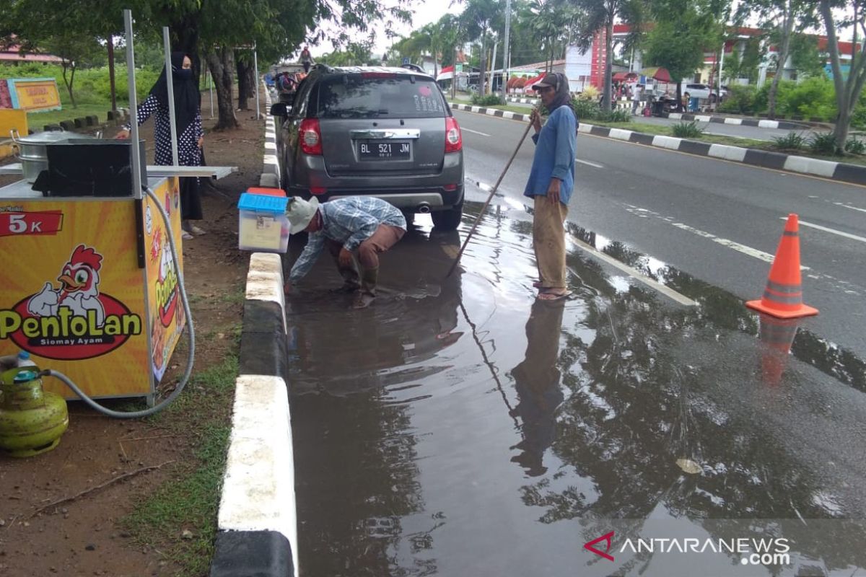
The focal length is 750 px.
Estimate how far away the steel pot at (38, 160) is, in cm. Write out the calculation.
Edge pixels: (27, 182), (81, 134)
True size ≈ 32.2 cm
Apparent size = √((81 − 27)² + (182 − 134)²) = 72 px
Depth = focal length × true size / apparent size = 750 × 32.2 / 72 = 335.4 cm
